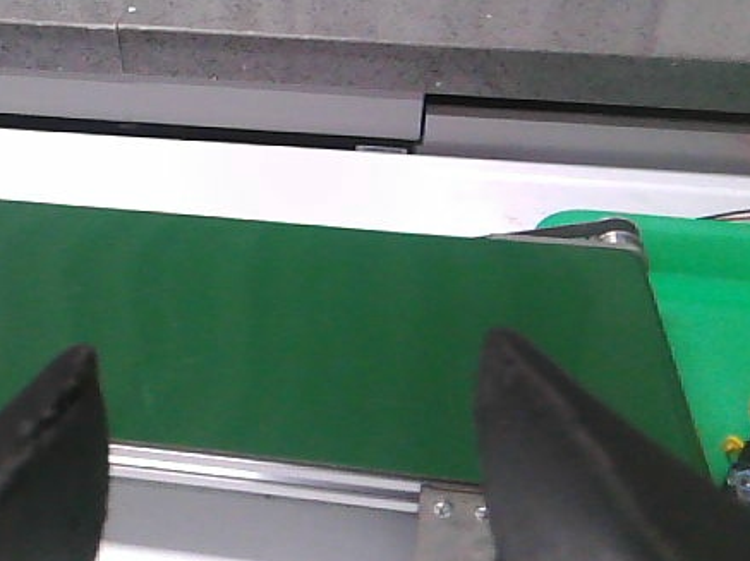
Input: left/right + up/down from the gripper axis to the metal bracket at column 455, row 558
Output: 6.7 centimeters right and 19.4 centimeters down
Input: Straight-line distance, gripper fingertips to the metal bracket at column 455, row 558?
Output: about 26.3 centimeters
